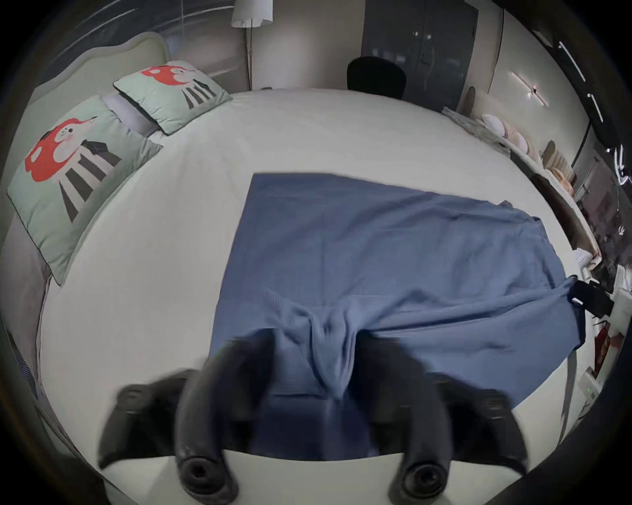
> What's the depth of the surface at (180, 150) in this frame, in inches? Return JSON.
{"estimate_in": 12.3}
> Could you estimate how far the surface at (293, 296) is from the camera, in inches? Return JSON.
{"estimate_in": 5.7}
> Guess how far the surface at (208, 318) is from the lens. I need it in inches. Return JSON.
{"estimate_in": 5.2}
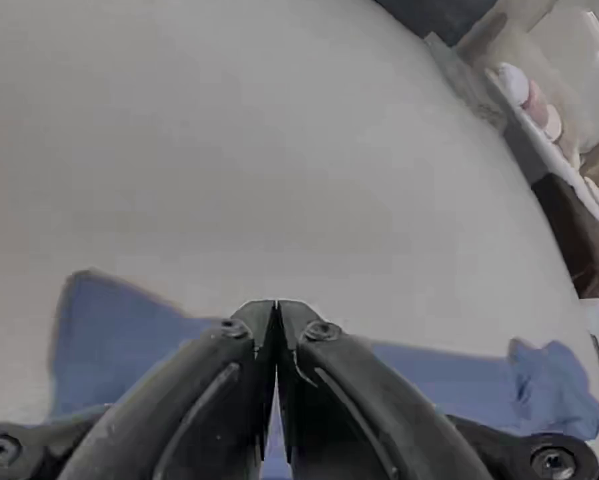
> What's the depth of the surface at (461, 139) in this frame, in inches? Return JSON.
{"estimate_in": 31.7}
> Could you estimate how far the surface at (357, 256) is from the camera, in inches? Return JSON.
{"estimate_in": 14.1}
> Guess how far the surface at (482, 164) is from the lens. I need it in inches. Return JSON.
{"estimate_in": 31.7}
